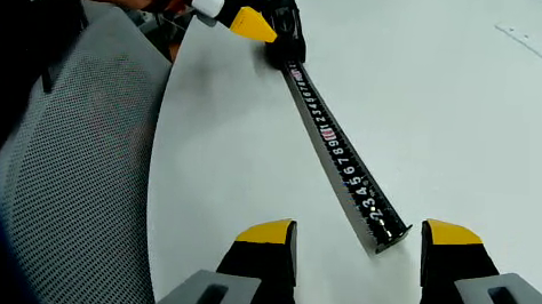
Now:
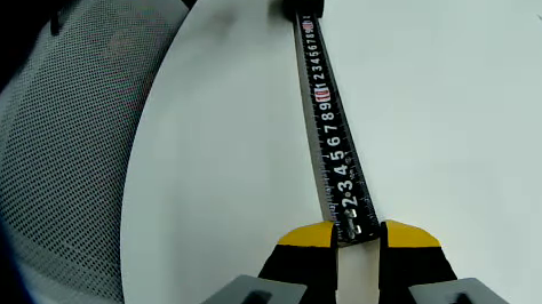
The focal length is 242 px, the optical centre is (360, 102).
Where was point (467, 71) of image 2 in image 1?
[442, 90]
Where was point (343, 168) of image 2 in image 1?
[363, 189]
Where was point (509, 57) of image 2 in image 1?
[475, 70]
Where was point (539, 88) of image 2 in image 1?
[506, 91]
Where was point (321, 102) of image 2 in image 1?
[329, 140]
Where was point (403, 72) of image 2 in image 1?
[388, 101]
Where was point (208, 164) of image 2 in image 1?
[235, 208]
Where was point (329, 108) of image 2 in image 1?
[337, 144]
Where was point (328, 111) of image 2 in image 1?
[337, 147]
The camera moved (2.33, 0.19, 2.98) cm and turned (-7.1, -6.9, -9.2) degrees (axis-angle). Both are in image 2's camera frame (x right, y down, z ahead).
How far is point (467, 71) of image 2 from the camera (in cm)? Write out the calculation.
Match in image 1: (442, 90)
Lens distortion: too large to triangulate
Estimated depth ~ 21.6 cm
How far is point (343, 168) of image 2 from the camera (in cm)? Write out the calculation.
Match in image 1: (363, 189)
Lens distortion: small
Without the rotation = (363, 189) rotated by (7.1, 6.9, 9.2) degrees = (380, 159)
Parallax in x = 380 - 343 = 37 px
Pixels from centre = 380 - 360 = 20 px
Depth = (focal length * move right - pixels from centre * move ahead) / parallax = (242 * 2.33 - 20 * 2.98) / 37 = (563.86 - 59.6) / 37 = 504.26 / 37 = 13.6 cm
